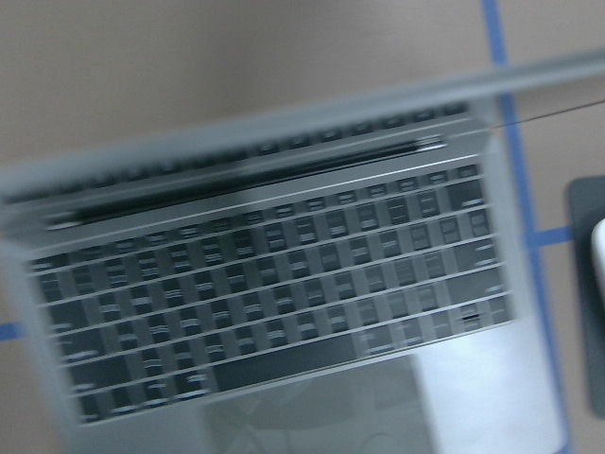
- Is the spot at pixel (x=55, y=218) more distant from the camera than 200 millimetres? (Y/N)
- Y
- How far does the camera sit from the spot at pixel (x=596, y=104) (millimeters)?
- ~294 millimetres
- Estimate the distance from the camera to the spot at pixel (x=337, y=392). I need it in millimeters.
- ~282 millimetres
